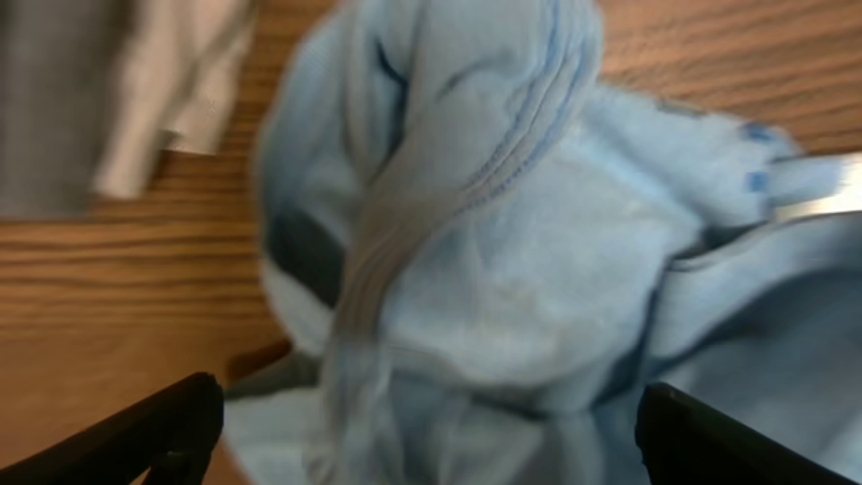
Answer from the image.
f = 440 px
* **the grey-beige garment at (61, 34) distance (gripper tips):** 12.0 cm
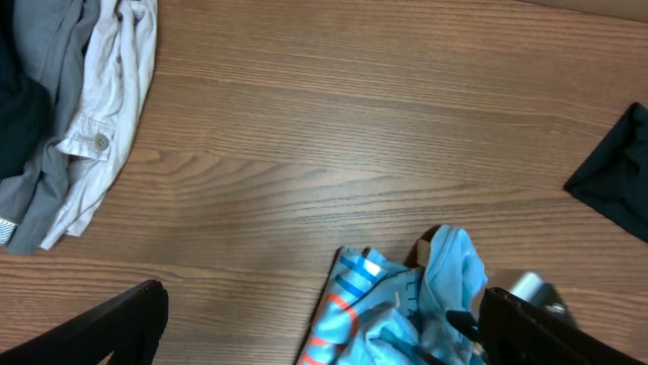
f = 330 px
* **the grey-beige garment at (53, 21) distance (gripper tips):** 34.5 cm
